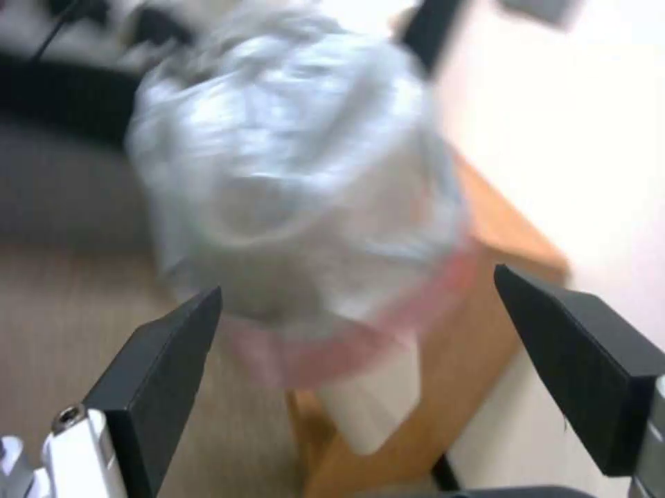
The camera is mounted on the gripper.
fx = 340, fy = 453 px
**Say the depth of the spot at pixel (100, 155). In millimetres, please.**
That's 648 millimetres.

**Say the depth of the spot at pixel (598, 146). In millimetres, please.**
That's 526 millimetres.

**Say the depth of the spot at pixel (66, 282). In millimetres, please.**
That's 724 millimetres.

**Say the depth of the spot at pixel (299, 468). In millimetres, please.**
That's 649 millimetres.

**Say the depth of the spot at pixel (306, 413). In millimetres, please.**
That's 676 millimetres.

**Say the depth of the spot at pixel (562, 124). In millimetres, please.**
That's 573 millimetres.

